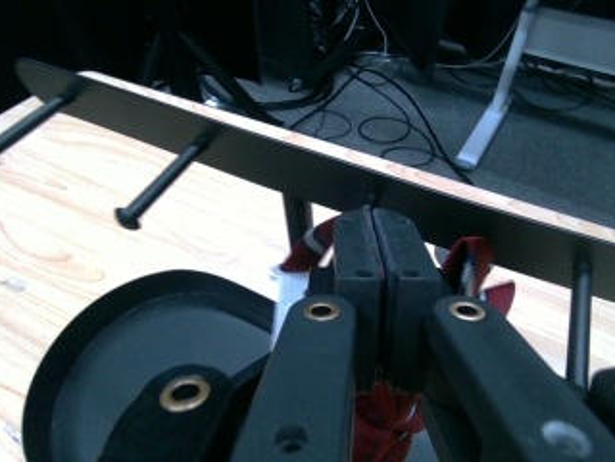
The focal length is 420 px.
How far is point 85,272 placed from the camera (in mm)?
356

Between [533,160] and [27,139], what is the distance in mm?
1378

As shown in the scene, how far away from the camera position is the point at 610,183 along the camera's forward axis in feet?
4.14

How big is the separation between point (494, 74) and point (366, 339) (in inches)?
74.54

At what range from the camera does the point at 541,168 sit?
132.2 centimetres

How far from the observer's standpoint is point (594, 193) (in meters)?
1.24

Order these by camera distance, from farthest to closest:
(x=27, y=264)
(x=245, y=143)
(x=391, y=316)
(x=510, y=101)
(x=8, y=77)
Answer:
(x=510, y=101)
(x=8, y=77)
(x=27, y=264)
(x=245, y=143)
(x=391, y=316)

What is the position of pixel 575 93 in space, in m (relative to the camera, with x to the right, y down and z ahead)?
(1.071, -0.550, 1.589)

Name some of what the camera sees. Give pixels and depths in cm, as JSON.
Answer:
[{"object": "bar", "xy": [246, 149], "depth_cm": 14.6}]

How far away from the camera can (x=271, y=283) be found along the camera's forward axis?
0.34m

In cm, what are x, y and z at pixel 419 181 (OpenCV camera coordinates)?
(11.0, -4.8, 40.1)

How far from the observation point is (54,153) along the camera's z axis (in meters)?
0.46

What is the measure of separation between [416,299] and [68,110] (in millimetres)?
174

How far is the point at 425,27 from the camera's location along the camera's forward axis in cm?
137.8

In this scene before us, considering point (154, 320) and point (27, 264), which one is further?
point (27, 264)

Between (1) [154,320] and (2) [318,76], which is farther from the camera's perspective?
(2) [318,76]

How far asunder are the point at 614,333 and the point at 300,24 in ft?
4.58

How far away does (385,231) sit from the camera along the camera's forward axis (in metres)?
0.10
